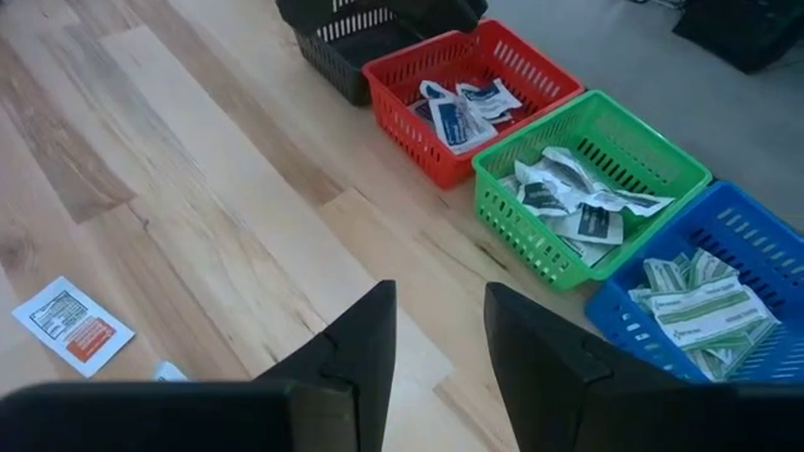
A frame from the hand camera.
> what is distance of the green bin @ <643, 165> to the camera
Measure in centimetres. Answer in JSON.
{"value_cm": 33.1}
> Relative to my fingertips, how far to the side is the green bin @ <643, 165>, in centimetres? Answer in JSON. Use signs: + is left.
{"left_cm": -18.5}
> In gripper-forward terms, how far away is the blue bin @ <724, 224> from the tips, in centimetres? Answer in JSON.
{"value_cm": 19.3}
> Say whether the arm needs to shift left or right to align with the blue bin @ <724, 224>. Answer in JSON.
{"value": "right"}
